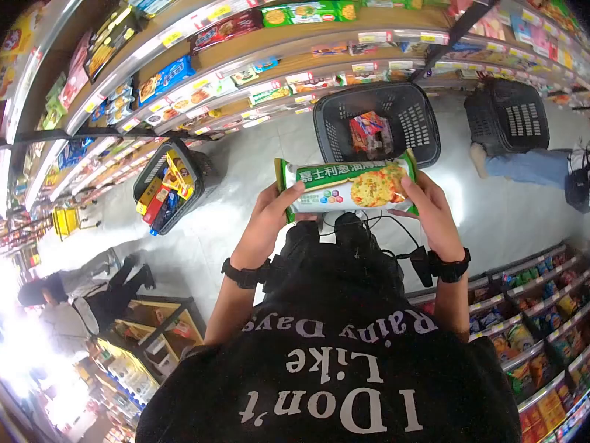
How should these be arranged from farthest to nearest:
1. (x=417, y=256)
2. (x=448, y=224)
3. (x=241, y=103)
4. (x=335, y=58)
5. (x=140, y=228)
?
(x=140, y=228) → (x=241, y=103) → (x=335, y=58) → (x=417, y=256) → (x=448, y=224)

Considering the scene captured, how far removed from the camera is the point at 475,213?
126.1cm

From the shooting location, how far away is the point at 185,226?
58.55 inches

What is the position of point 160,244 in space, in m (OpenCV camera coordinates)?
(-1.144, 0.190, 1.684)

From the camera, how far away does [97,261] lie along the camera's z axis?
1.74 m

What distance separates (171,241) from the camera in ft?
5.26

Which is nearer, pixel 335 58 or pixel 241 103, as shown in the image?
pixel 335 58

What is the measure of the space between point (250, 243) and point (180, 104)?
28.13 inches

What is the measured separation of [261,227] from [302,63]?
65.7 centimetres

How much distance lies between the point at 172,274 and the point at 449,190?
237.2cm

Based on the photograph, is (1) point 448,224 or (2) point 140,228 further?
(2) point 140,228

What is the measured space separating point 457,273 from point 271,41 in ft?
2.22

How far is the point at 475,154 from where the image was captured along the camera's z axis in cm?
108.0

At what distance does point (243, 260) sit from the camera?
32.7 centimetres

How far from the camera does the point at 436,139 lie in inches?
31.21

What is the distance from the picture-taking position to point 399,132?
112.6 centimetres

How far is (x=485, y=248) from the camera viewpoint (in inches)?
49.06

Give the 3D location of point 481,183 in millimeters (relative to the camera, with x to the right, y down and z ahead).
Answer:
(1231, -256, 1112)

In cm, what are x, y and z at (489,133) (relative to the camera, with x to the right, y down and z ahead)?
(116.8, -53.8, 91.0)

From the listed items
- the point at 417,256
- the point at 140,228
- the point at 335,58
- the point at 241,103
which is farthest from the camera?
the point at 140,228

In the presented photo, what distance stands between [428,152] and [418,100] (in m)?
0.24

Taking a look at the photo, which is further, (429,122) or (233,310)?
(429,122)

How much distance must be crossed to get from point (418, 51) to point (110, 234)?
2832 millimetres
